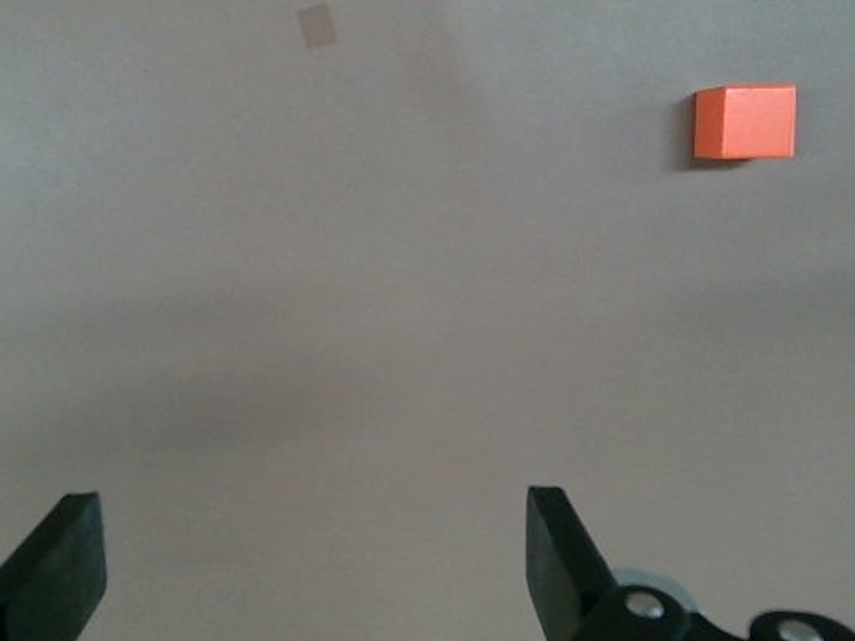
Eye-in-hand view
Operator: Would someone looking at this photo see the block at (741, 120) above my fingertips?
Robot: Yes.
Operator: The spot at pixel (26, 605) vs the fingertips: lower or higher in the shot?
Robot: In the shot, the spot at pixel (26, 605) appears lower than the fingertips.
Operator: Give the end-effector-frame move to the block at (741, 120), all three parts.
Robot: Move the gripper 10.5in right, 4.3in up and 13.1in forward.
